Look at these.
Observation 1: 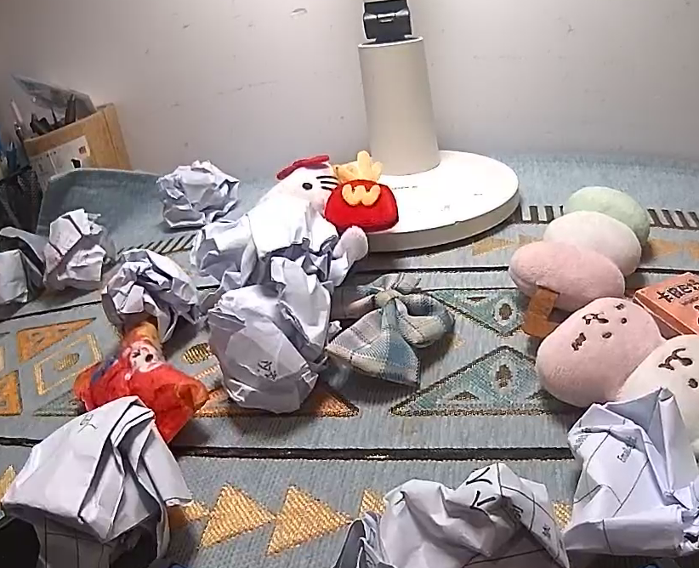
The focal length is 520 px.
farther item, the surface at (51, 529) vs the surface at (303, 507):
the surface at (303, 507)
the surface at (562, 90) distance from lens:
37.9 cm
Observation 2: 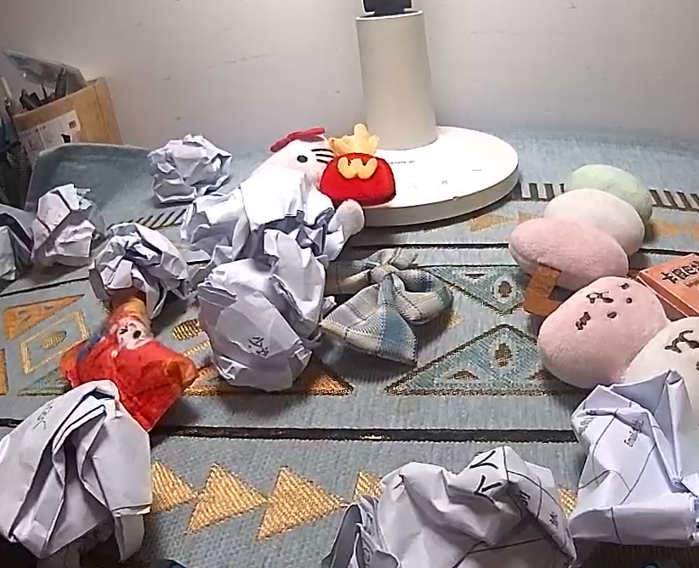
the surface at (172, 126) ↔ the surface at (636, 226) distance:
39.8 cm
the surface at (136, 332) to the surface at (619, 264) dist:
20.5 cm
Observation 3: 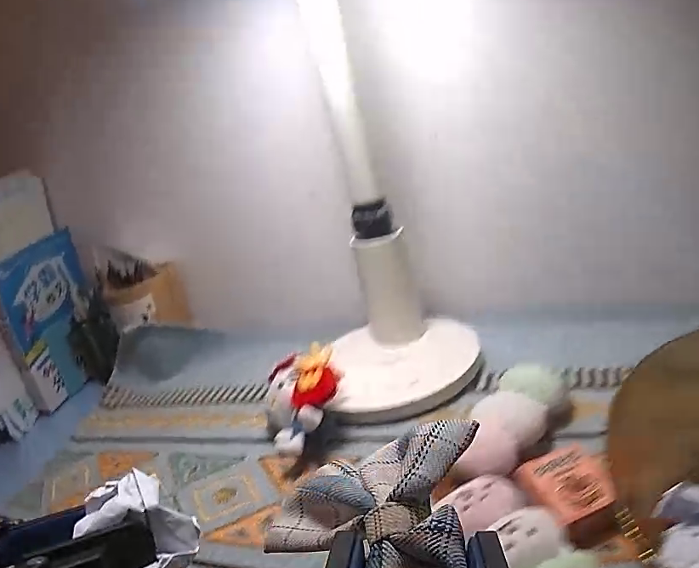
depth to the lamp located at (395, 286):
44.4 cm
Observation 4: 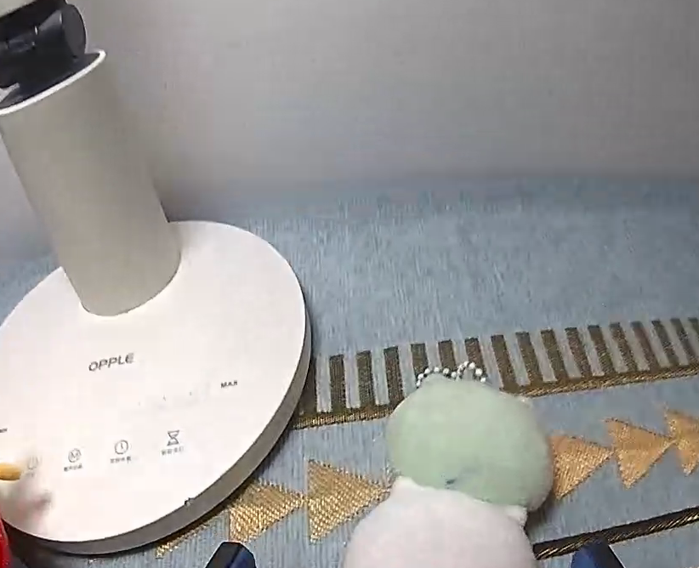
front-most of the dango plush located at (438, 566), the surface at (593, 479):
the dango plush located at (438, 566)
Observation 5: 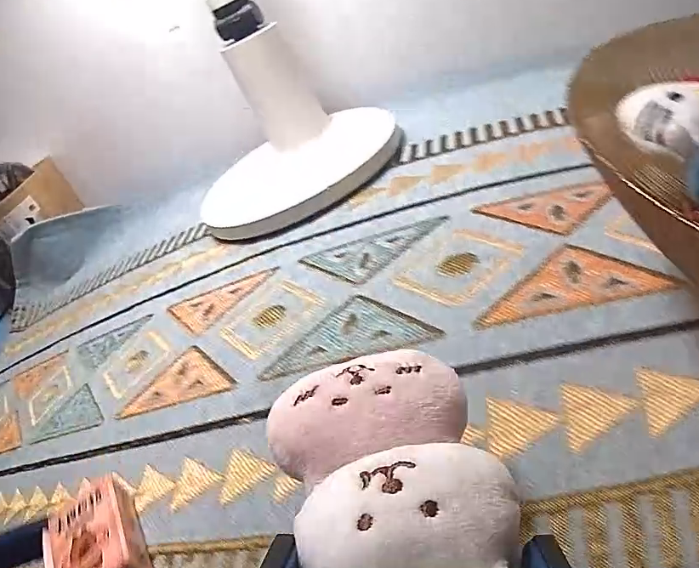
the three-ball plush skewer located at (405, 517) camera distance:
9.4 cm
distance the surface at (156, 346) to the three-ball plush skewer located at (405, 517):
24.0 cm
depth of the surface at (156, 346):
29.8 cm
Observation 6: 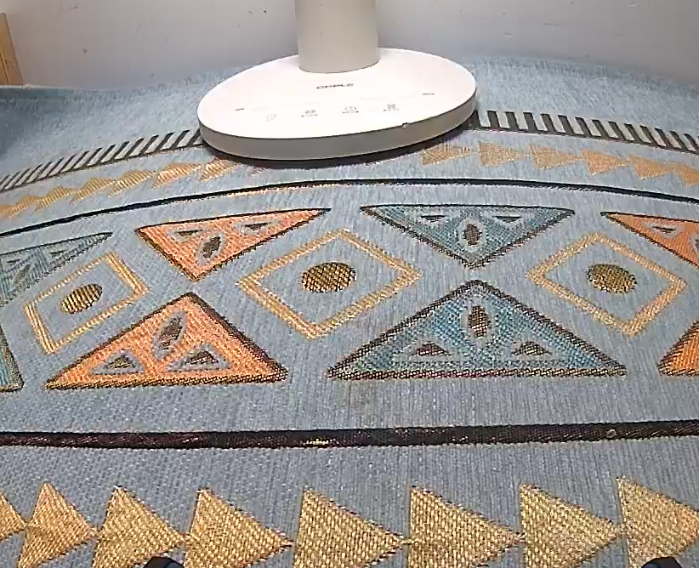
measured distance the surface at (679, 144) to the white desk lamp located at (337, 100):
19.3 cm
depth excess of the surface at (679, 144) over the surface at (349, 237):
6.3 cm
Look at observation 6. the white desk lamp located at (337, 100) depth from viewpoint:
26.1 cm
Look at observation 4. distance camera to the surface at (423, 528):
11.5 cm
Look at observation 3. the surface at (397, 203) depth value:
49.2 cm
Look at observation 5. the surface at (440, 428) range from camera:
12.0 cm
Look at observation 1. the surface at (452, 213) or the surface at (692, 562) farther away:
the surface at (452, 213)
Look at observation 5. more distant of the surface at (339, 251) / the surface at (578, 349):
the surface at (339, 251)
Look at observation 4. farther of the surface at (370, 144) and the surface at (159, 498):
the surface at (370, 144)
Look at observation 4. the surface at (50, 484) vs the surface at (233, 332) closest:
the surface at (50, 484)
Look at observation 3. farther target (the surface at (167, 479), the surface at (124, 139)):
the surface at (124, 139)
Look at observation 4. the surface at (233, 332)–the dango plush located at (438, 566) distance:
11.1 cm
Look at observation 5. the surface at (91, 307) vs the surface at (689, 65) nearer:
the surface at (689, 65)
